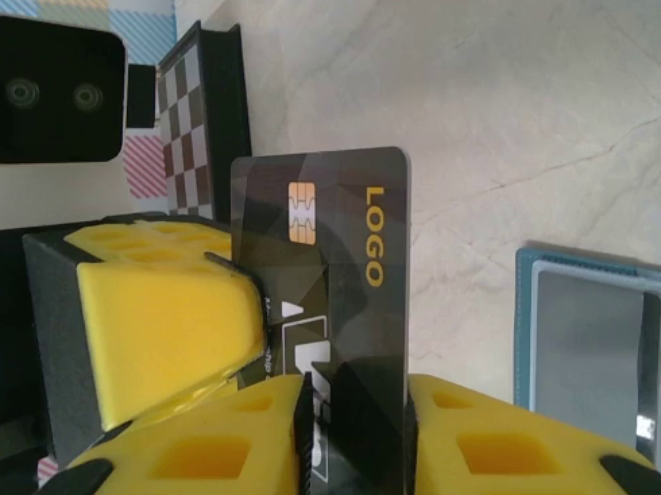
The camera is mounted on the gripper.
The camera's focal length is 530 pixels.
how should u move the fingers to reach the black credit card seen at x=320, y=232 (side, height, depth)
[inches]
left 0.2 inches, up 1.0 inches and forward 0.6 inches
